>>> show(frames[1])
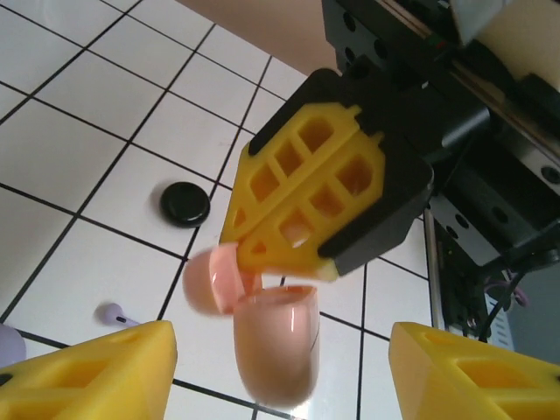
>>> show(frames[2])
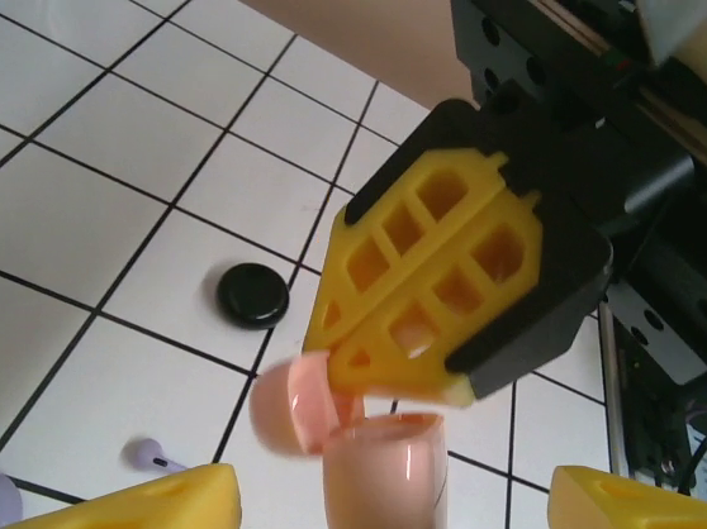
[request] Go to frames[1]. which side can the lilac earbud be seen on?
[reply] left
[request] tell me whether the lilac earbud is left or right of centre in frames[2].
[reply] left
